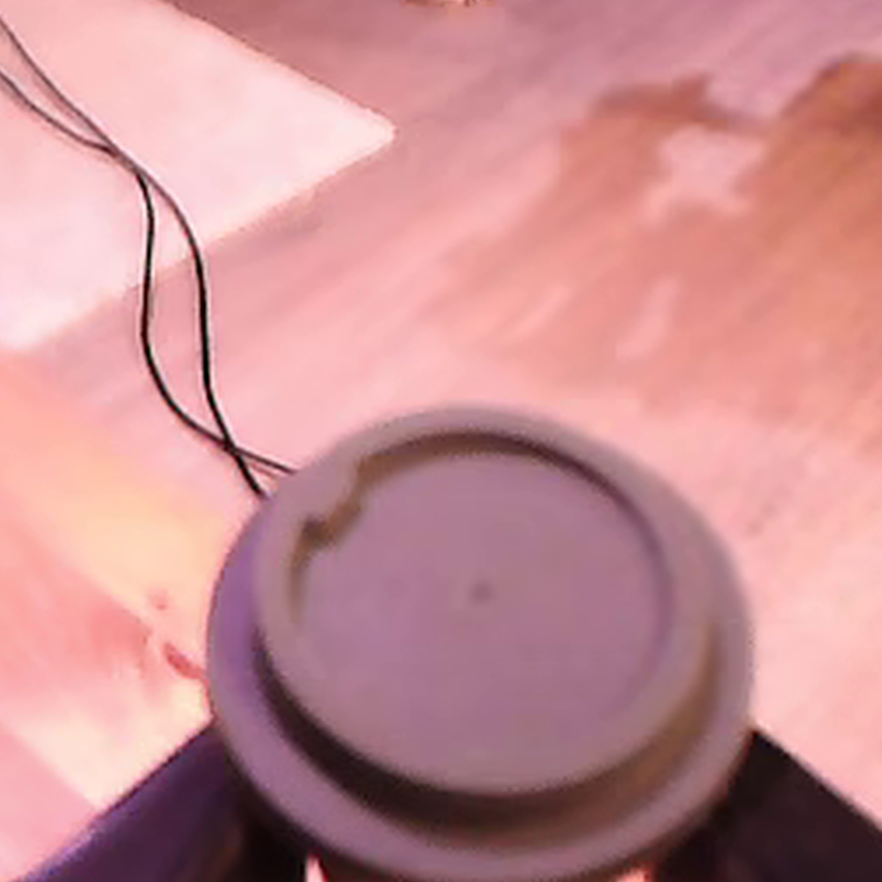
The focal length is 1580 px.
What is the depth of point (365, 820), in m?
0.094
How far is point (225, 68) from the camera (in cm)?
192.5
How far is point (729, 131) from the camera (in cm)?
188.8
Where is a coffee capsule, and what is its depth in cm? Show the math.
Location: (481, 652)
Edges: (208, 651), (754, 651)
Size in the image = 754 - 208 = 546 px
Physical size ≈ 3.5 cm
Distance from the camera = focal length * physical size / size in the image = 1580 * 3.5 / 546 = 10.1 cm
